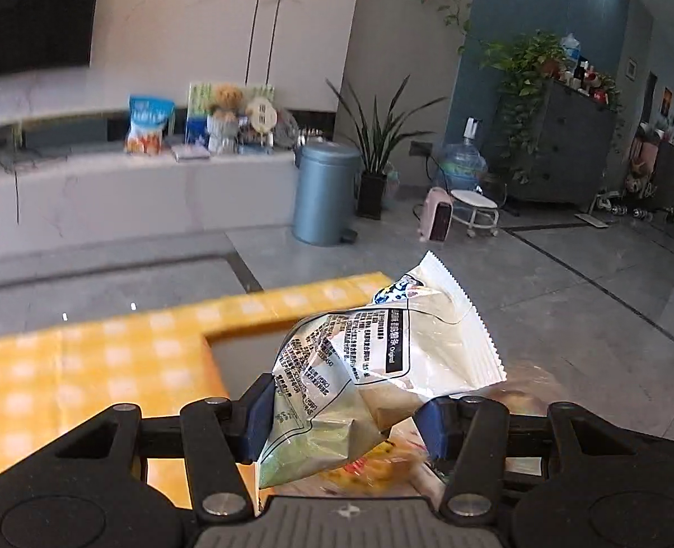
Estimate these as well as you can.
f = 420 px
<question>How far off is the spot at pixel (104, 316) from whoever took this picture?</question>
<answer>I'd estimate 107.0cm.</answer>
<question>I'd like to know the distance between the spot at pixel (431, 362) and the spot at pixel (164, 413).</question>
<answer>About 33.0cm apart.</answer>
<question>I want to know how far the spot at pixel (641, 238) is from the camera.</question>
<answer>About 283.9cm from the camera.</answer>
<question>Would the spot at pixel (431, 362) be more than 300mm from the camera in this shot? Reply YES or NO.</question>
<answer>NO</answer>
